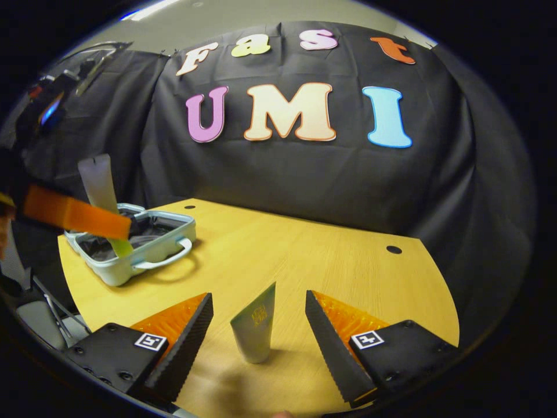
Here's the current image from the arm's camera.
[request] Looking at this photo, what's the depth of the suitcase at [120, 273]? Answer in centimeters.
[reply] 24.7 centimeters
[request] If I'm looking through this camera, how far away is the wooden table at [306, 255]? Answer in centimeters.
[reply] 47.7 centimeters
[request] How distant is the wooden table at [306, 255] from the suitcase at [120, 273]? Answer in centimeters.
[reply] 45.0 centimeters
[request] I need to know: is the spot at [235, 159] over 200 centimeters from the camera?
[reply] no
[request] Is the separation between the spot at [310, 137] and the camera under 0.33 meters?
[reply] no
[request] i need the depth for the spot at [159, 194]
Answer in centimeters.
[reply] 98.8 centimeters
